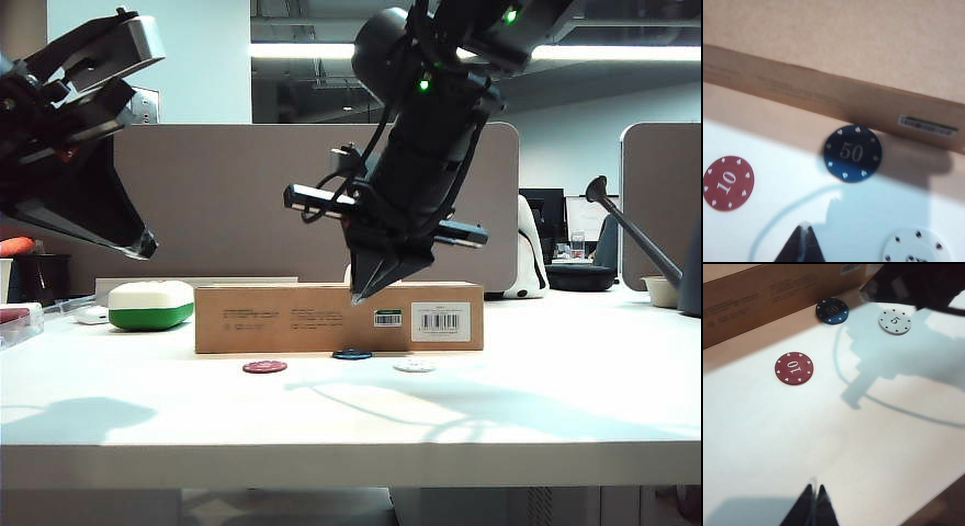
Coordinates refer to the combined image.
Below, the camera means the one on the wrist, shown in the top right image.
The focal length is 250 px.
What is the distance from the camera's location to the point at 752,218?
167 millimetres

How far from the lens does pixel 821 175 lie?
166 mm

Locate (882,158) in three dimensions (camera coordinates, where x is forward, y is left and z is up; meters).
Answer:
(0.163, -0.032, -0.018)

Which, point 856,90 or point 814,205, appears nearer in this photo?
point 856,90

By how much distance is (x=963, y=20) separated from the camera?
0.350ft

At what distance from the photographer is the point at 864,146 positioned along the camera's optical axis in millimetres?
165

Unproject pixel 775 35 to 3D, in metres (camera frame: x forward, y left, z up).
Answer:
(0.120, 0.028, 0.046)

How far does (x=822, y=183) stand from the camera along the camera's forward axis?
0.542 feet

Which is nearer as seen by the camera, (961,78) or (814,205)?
(961,78)

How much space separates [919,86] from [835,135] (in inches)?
3.10

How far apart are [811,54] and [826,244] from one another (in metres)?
0.114

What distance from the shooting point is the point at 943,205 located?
15.1 centimetres

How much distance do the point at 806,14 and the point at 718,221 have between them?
0.144 m

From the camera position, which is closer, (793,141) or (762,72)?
(762,72)

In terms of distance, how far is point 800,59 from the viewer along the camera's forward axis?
0.376 ft

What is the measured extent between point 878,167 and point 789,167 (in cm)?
6.0

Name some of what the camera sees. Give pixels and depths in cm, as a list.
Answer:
- rectangular box (829, 60): 11.2 cm

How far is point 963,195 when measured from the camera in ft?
0.495
